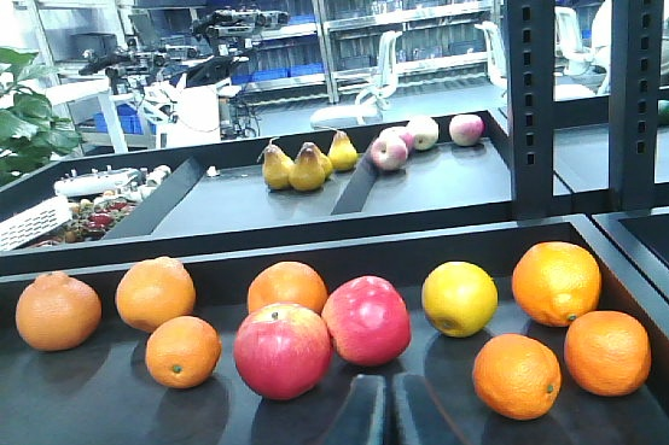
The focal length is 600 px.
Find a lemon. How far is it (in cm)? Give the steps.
Pixel: (460, 294)
Endpoints: (459, 262), (459, 337)
Size in the image = 337 − 262 = 75 px
Actual size ≈ 8.1 cm
Depth = focal length × actual size ÷ size in the image = 600 × 8.1 ÷ 75 = 64.8 cm
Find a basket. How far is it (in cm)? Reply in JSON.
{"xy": [50, 214], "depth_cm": 119.0}
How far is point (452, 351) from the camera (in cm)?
64.6
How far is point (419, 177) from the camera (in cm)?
126.6
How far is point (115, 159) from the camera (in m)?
1.555
